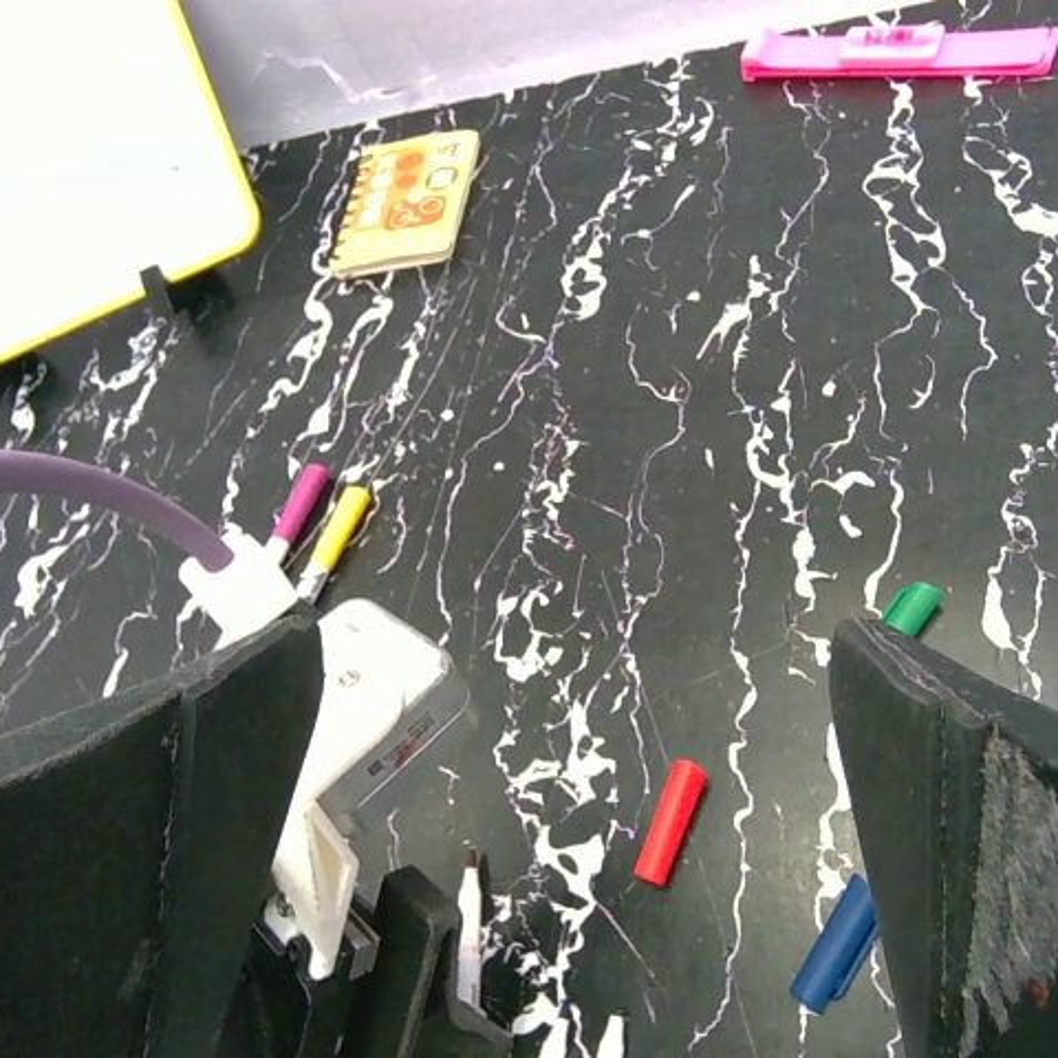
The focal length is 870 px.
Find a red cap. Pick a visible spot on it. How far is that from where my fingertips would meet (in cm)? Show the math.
Where the fingertips would meet: at (573, 634), depth ≈ 14.9 cm
Red cap: at (679, 799), depth ≈ 29.9 cm
Ahead = object depth - fingertip depth = 29.9 - 14.9 = 15.0 cm
Right of the fingertips ≈ 2.8 cm
Down from the fingertips ≈ 7.4 cm
Straight-line distance = sqrt(ahead^2 + right^2 + down^2) = sqrt(15.0^2 + 2.8^2 + 7.4^2) = 17.0 cm
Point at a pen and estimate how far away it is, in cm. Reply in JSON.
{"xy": [351, 505], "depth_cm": 41.6}
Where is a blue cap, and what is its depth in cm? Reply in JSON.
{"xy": [843, 948], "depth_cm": 26.5}
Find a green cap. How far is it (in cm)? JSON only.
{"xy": [915, 605], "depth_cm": 30.7}
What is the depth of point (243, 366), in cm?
50.9
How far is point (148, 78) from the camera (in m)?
0.523
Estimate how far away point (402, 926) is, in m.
0.203
